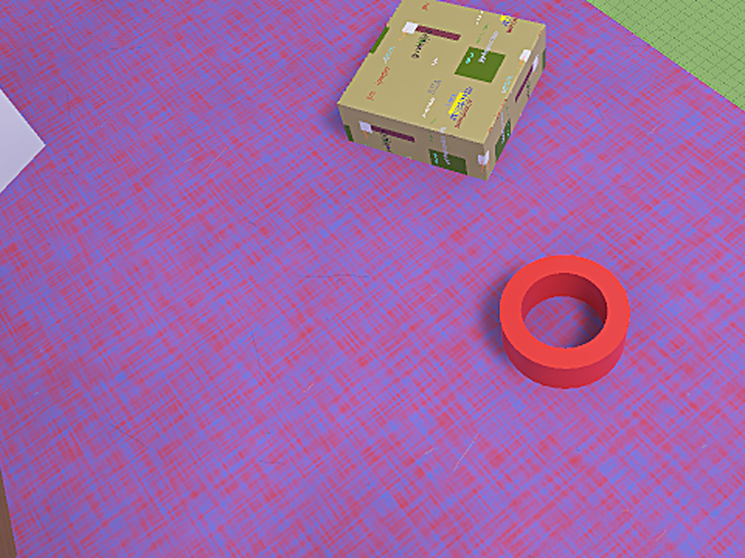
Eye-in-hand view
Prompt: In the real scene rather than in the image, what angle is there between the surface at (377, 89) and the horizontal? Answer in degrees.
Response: 0

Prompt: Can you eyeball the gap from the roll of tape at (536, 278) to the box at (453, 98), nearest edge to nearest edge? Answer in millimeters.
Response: 56

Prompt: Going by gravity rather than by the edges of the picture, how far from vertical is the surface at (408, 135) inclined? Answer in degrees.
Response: 0

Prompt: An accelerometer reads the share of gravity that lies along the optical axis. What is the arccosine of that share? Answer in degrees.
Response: 32

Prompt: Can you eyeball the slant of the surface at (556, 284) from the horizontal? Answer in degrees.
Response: 90

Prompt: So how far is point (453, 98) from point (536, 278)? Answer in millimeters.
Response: 92

